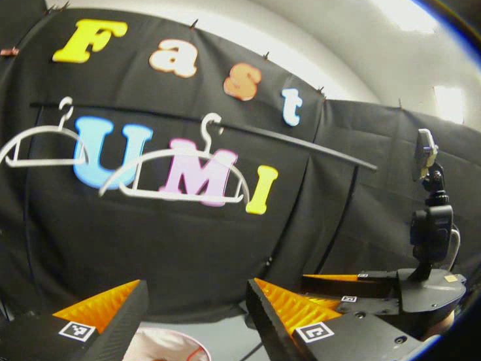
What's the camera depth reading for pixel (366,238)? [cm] approx. 90.5 centimetres
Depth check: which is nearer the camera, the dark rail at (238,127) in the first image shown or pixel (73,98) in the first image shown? the dark rail at (238,127) in the first image shown
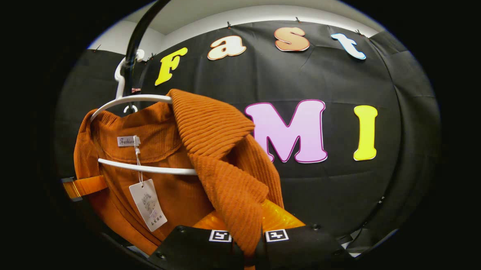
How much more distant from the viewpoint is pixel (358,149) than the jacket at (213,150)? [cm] approx. 32.1 centimetres
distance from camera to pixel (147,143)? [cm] approx. 12.8 centimetres
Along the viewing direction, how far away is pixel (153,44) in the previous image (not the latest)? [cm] approx. 72.4 centimetres
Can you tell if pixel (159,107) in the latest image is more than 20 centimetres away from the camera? no
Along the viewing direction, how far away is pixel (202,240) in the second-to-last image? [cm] approx. 97.2 centimetres
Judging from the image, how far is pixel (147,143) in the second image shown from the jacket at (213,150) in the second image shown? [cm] approx. 10.2 centimetres
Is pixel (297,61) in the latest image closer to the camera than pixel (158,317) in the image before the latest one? yes
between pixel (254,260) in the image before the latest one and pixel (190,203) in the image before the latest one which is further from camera pixel (254,260) in the image before the latest one
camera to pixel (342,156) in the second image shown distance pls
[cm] approx. 43.9 centimetres
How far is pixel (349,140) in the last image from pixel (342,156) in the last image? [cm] approx. 8.6 centimetres
